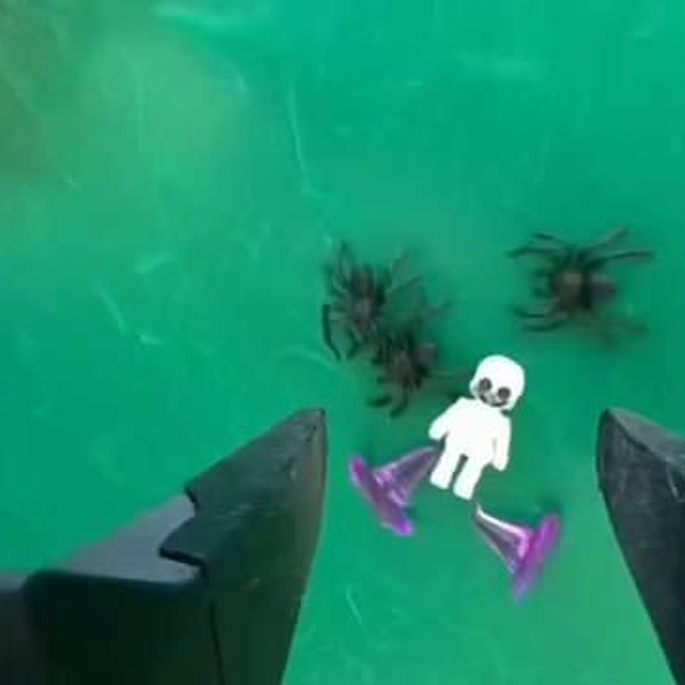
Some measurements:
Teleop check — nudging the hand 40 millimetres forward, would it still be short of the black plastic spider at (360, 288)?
Yep
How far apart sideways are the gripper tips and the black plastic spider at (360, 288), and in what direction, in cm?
Roughly 2.5 centimetres to the left.
